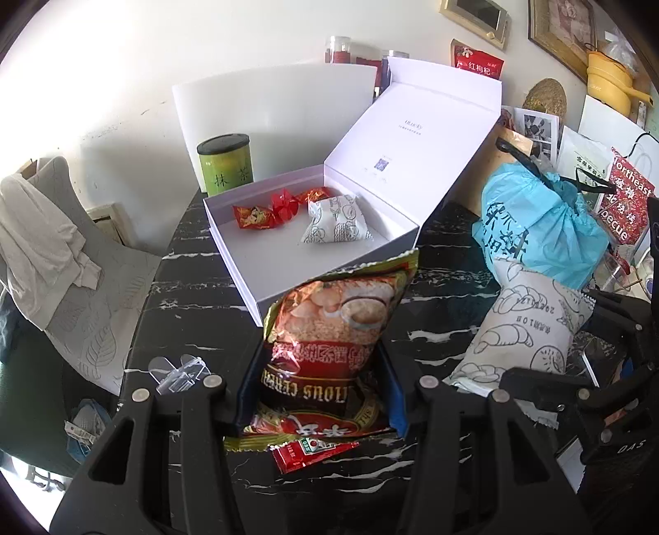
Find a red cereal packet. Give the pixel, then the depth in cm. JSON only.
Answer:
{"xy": [329, 325], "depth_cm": 8.1}

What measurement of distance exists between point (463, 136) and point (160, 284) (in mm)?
469

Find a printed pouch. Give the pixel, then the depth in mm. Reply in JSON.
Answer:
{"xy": [335, 226], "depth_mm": 334}

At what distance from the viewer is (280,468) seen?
0.518ft

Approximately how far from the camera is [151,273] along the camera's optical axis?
2.200ft

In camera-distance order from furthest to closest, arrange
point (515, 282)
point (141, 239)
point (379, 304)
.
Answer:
point (141, 239) > point (515, 282) > point (379, 304)

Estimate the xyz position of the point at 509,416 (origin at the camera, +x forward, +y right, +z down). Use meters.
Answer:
(0.050, 0.057, 0.047)

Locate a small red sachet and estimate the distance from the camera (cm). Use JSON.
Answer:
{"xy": [306, 452], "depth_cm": 16.7}

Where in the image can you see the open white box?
(242, 263)

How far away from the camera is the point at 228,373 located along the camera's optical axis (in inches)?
3.04

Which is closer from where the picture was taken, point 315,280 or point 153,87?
point 315,280

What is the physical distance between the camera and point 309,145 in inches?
16.87

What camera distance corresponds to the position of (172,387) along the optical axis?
0.183 m

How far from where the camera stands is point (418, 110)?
0.332 m

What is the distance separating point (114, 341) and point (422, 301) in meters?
0.729

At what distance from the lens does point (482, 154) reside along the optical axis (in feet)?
1.098

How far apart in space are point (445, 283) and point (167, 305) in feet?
1.194

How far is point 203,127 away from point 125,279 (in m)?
0.571

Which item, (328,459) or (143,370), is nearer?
(328,459)

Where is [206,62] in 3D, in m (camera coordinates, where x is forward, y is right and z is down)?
(0.422, -0.282, -0.494)

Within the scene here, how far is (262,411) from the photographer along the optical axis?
0.258ft
